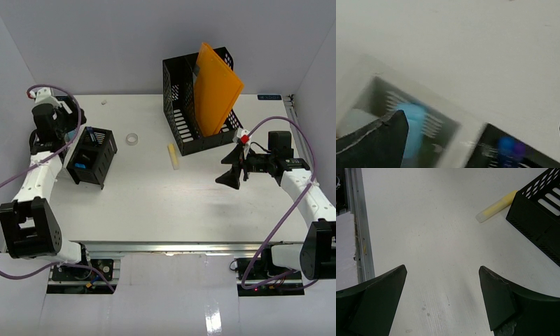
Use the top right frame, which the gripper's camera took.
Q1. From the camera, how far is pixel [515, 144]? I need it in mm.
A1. 234 mm.

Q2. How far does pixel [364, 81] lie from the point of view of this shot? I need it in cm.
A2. 24.1 cm.

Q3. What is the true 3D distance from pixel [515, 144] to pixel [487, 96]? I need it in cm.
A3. 16.4 cm.

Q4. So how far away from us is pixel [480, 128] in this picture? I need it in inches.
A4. 9.7 in.

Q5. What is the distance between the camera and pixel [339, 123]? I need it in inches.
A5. 9.0 in.

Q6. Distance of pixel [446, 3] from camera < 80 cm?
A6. Yes.

